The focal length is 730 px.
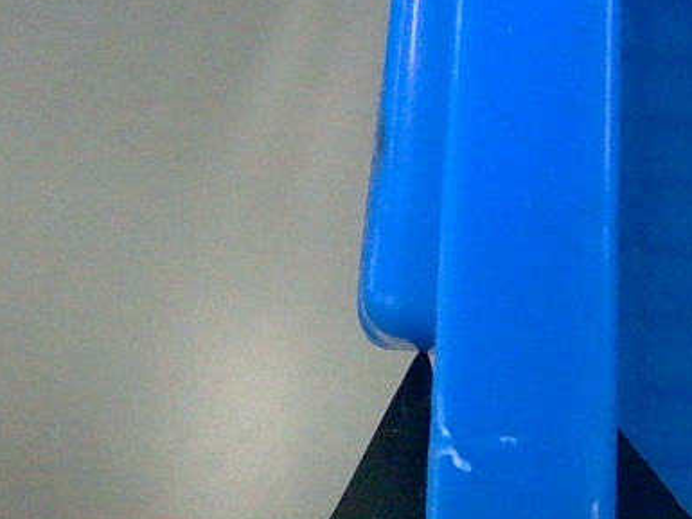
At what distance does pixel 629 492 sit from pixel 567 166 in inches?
1.43

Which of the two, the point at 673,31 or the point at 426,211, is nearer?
the point at 426,211

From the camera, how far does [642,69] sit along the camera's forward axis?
223mm

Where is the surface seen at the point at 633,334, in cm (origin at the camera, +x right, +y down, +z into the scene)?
(8.6, 2.3, 21.2)

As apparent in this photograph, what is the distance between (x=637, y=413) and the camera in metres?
0.21

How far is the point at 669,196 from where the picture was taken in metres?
0.21

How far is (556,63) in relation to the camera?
0.205 ft

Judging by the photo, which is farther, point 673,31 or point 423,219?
point 673,31

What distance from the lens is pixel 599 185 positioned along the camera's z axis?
0.06 m

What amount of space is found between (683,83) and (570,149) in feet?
0.60

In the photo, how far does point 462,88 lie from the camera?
0.210ft

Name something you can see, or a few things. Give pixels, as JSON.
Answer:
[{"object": "smooth grey floor", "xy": [96, 212]}]

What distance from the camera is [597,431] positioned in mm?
60

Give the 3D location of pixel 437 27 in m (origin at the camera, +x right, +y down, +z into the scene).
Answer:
(0.009, -0.022, 0.067)

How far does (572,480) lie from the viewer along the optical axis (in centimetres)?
5.9
